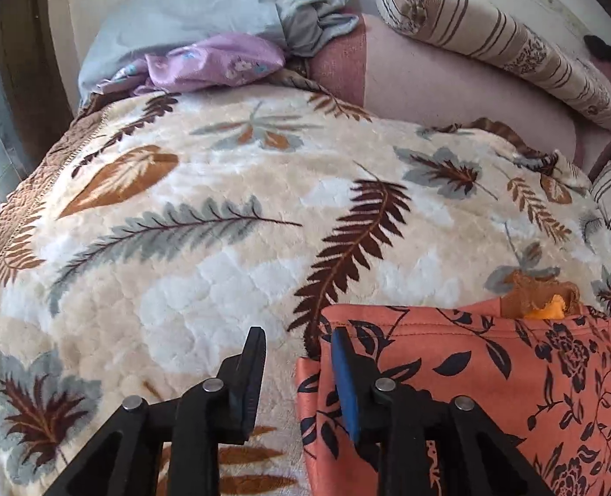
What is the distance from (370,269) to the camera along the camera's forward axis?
0.686 feet

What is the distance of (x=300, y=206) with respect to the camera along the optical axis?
0.24 meters

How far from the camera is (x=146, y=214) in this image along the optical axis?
22.4cm

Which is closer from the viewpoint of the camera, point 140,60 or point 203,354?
point 203,354

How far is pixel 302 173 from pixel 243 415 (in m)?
0.24

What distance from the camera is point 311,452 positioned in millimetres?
107

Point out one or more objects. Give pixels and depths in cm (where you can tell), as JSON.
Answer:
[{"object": "purple cloth", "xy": [213, 67], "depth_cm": 32.2}, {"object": "orange floral garment", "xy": [493, 394], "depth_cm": 11.4}, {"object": "grey sheet", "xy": [209, 13]}, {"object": "striped bolster", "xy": [493, 39]}]

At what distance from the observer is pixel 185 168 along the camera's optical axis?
0.881ft

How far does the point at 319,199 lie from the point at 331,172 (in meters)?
0.04

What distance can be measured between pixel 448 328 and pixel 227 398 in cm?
13.6

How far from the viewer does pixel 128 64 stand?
0.34m

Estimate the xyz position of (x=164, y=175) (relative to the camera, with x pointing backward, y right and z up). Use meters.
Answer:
(-0.262, -0.155, 0.083)

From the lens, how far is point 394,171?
0.30 meters

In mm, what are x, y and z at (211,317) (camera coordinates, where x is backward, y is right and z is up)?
(-168, -63, -46)

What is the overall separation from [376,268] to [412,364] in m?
0.09

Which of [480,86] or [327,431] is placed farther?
[480,86]

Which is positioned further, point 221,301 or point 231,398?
point 221,301

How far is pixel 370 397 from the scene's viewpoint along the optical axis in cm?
7.2
